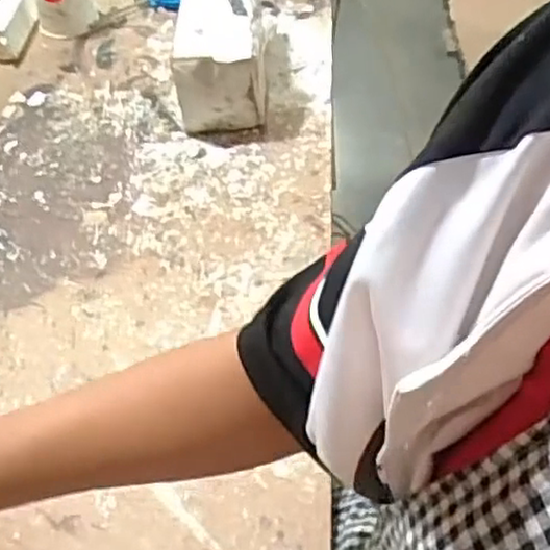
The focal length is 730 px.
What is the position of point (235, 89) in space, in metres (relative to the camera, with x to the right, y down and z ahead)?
(-0.047, -0.224, 0.863)

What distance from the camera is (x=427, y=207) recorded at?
0.899 ft

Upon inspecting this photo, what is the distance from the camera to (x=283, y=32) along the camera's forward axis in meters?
1.075

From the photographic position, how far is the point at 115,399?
0.435m

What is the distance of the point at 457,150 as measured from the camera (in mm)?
262

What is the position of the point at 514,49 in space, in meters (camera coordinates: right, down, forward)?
(0.081, -0.076, 0.243)

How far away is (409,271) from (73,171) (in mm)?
694

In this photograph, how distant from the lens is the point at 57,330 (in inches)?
28.70

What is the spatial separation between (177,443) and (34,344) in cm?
34.9

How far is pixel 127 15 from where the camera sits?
1133 millimetres

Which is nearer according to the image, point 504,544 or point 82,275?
point 504,544

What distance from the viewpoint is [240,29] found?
2.910 feet

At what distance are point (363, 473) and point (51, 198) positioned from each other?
2.044 ft

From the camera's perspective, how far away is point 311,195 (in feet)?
2.729

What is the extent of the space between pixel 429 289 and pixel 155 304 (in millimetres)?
497

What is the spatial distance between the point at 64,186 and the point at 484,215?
2.320 feet

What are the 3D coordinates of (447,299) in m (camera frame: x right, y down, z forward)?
(0.066, 0.009, 0.279)

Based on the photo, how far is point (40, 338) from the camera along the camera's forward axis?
2.388 ft

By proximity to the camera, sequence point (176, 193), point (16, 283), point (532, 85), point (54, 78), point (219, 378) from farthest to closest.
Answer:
1. point (54, 78)
2. point (176, 193)
3. point (16, 283)
4. point (219, 378)
5. point (532, 85)

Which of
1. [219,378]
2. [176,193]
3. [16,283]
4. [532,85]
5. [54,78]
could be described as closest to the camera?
[532,85]

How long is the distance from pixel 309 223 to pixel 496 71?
556 mm

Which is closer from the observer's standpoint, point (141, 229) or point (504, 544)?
point (504, 544)
